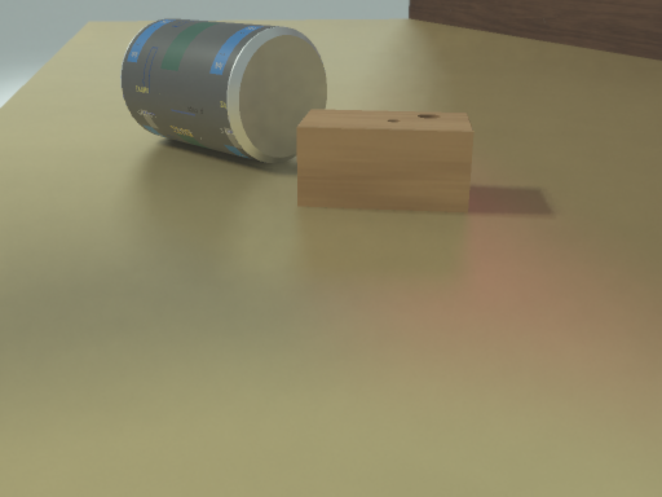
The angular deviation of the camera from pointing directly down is 70 degrees.
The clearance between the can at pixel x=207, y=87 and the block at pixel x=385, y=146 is 3.5 centimeters.
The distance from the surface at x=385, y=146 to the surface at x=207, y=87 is 11.7 centimeters.
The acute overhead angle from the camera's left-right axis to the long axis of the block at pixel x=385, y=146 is 6 degrees.
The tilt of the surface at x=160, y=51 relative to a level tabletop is 54 degrees.
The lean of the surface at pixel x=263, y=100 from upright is 0 degrees.
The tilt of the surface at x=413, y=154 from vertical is 0 degrees.
